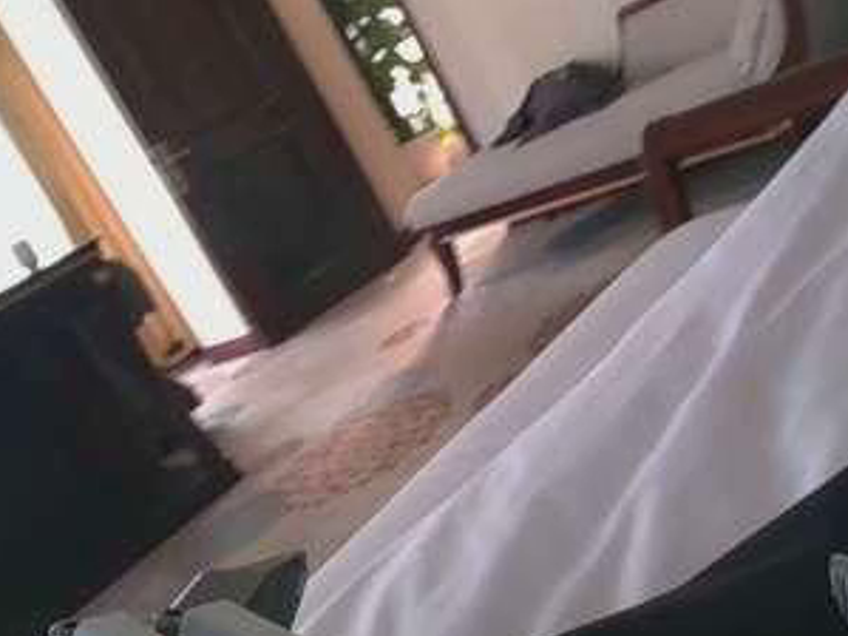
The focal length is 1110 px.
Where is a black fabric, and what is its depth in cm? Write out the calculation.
Position in the image: (571, 92)
Edge pixels: (505, 122), (613, 71)
Apparent size = √((613 − 505)² + (122 − 71)²) = 119 px
Physical size ≈ 44.1 cm
Distance = focal length × physical size ÷ apparent size = 1110 × 44.1 ÷ 119 = 411.4 cm
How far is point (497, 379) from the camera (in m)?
2.95
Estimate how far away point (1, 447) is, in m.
3.00
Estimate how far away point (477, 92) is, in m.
4.47
